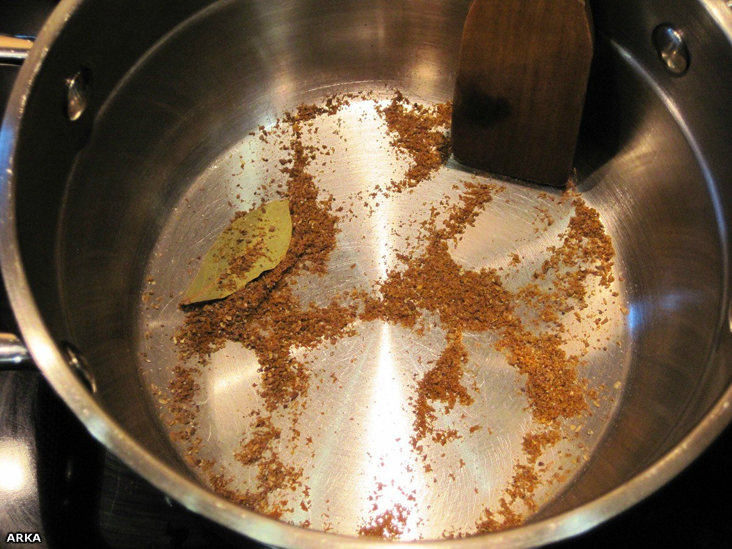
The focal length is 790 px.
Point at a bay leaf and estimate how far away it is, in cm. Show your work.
Location: (242, 252)
Edge pixels: (182, 304), (289, 208)
Size in pixels = √((289 − 182)² + (304 − 208)²) = 144 px
Real size ≈ 5.6 cm
Distance from the camera = focal length × real size / size in pixels = 790 × 5.6 / 144 = 30.7 cm
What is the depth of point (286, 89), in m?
0.34
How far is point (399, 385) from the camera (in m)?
0.29
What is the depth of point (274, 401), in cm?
29.0
